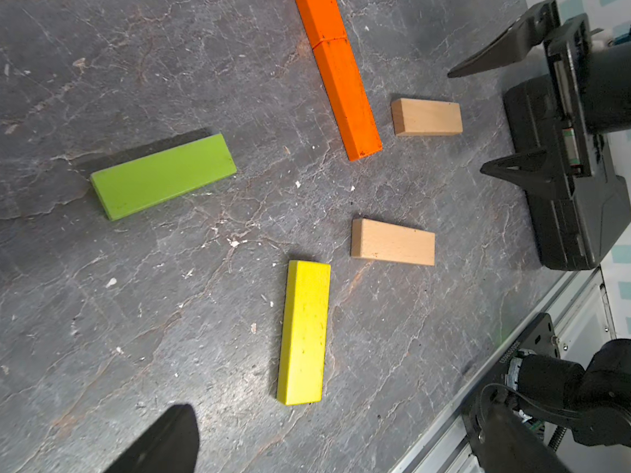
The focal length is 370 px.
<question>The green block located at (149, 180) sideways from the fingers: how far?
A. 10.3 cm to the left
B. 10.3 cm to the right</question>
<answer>A</answer>
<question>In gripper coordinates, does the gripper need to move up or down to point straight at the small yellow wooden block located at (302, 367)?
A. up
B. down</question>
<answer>B</answer>
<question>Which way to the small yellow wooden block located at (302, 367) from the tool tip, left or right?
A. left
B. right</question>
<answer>A</answer>
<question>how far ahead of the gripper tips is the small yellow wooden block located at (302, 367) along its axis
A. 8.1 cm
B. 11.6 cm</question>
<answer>B</answer>
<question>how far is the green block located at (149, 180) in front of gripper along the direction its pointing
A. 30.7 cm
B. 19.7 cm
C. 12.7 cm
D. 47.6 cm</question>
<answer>C</answer>
